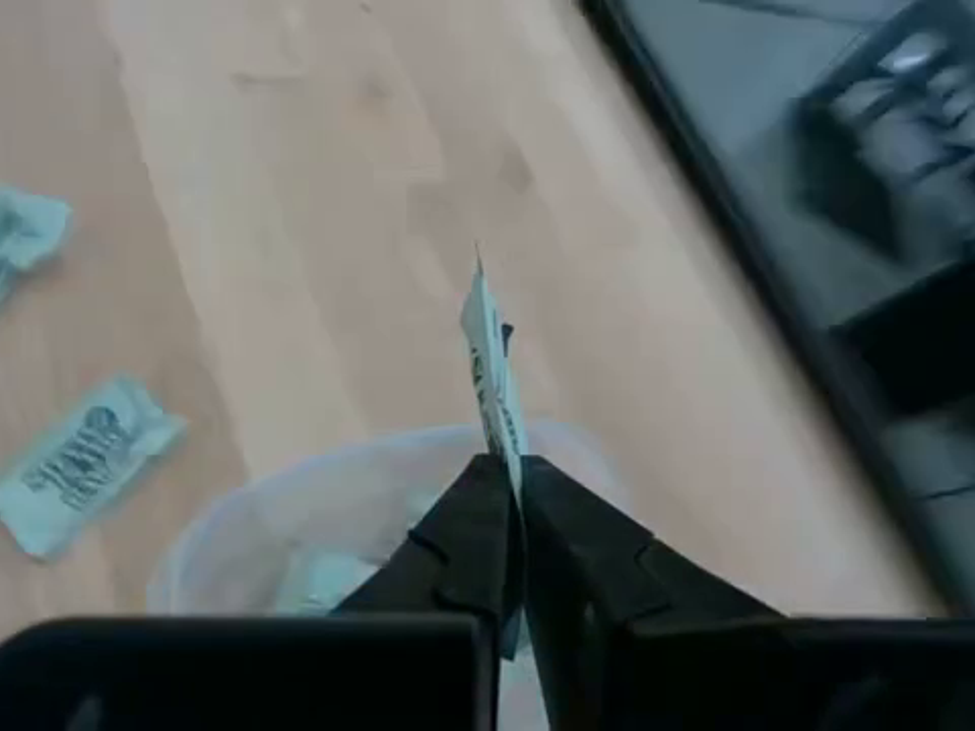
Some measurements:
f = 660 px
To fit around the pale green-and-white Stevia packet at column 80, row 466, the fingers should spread 1.1 inches.
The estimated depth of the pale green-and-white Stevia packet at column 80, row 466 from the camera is 7.5 inches.
